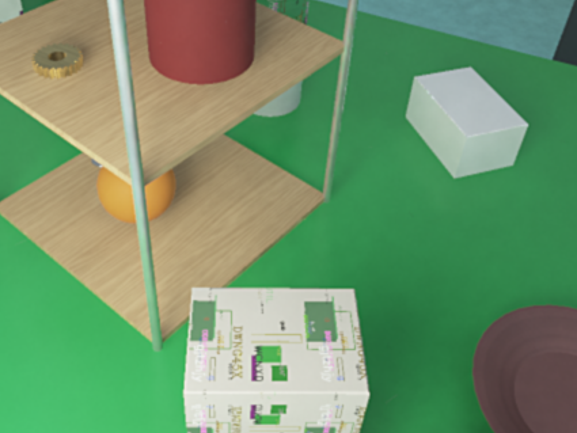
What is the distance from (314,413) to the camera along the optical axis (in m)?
0.361

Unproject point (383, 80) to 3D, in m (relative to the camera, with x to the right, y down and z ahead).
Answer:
(0.119, -0.170, 0.837)

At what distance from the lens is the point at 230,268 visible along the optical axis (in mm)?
608

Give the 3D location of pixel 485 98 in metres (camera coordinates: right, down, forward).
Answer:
(0.212, -0.127, 0.724)

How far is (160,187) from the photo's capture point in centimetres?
60.2

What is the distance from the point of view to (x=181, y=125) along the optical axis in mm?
465

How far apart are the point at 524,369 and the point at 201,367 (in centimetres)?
31.5

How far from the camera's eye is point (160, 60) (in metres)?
0.496

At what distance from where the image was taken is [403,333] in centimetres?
57.9

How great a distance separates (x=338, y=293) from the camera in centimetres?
38.9

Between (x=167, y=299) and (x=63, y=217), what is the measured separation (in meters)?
0.143

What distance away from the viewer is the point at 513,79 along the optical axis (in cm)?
85.5

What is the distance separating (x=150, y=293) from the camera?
497mm

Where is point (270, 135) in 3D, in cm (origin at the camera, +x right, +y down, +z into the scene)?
(-2.0, -9.1, 75.0)

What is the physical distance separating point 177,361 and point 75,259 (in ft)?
0.457
